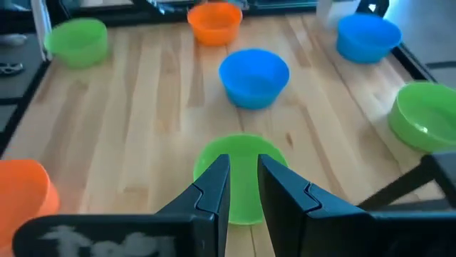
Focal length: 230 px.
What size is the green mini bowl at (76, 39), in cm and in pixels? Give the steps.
Actual span ≈ 12.2 cm
Edge pixels: (44, 43), (107, 43)
Span in the image = 107 − 44 = 63 px
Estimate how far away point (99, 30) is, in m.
0.493
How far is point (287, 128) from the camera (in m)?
0.380
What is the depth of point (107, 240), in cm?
3.4
